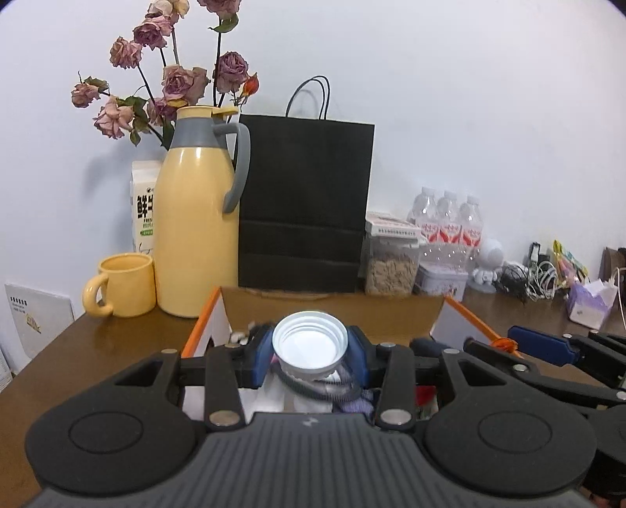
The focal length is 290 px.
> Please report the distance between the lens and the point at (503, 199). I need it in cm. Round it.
65 cm
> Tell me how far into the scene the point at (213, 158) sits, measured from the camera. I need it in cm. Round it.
38 cm
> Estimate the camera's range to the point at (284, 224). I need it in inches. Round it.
21 in
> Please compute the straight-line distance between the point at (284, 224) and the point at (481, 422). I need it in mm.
501 mm
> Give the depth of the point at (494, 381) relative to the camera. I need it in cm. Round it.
7 cm
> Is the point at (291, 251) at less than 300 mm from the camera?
No
